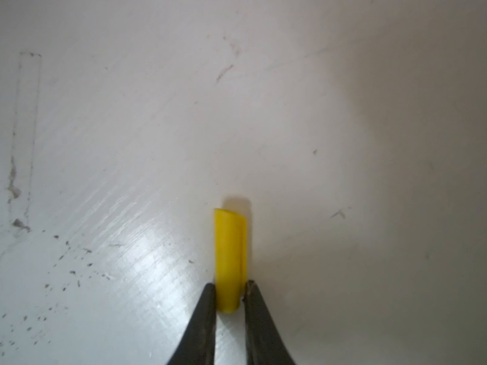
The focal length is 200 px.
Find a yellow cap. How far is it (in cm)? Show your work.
Pixel: (229, 222)
Edges: (215, 261), (246, 260)
Size in the image = √((246 - 215)² + (261 - 260)²) = 31 px
Physical size ≈ 1.4 cm
Depth = focal length · physical size / size in the image = 200 · 1.4 / 31 = 9.0 cm
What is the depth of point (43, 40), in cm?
10.1
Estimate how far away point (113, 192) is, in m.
0.100
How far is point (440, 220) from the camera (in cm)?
9.1
